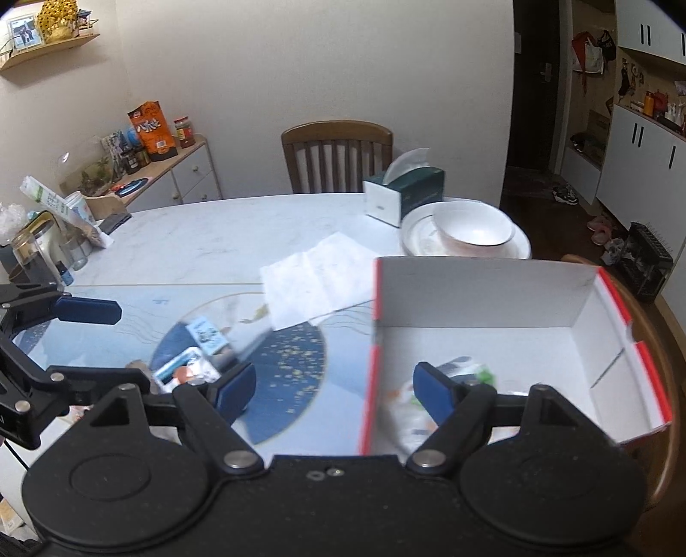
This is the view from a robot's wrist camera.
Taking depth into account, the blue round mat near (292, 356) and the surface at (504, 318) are 10.6 inches apart.
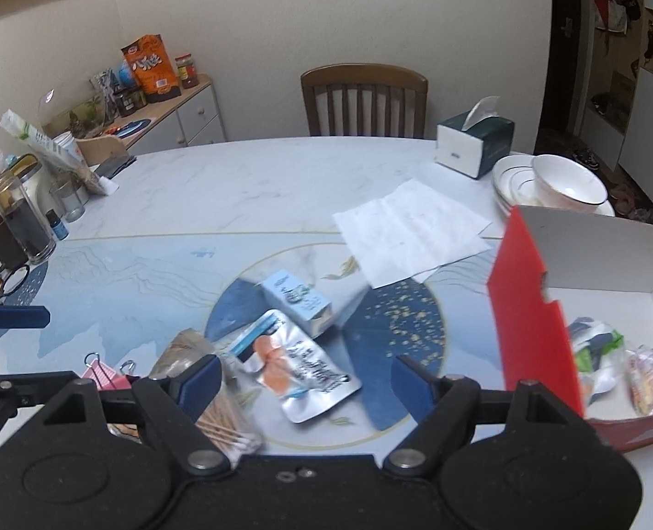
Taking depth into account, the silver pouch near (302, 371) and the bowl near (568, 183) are 17.0 inches apart.
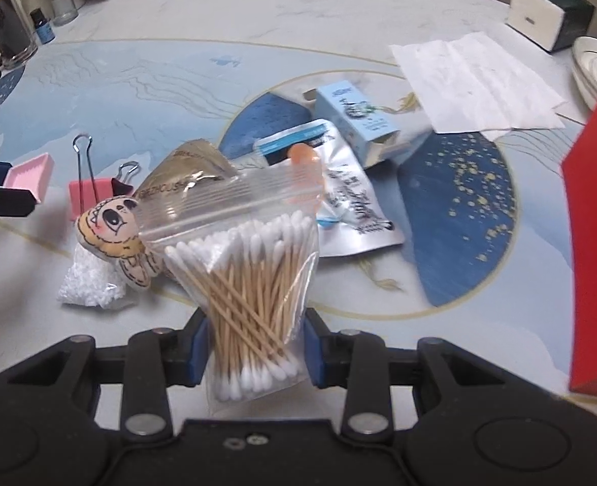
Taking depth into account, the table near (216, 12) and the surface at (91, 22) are 8.8 inches apart.
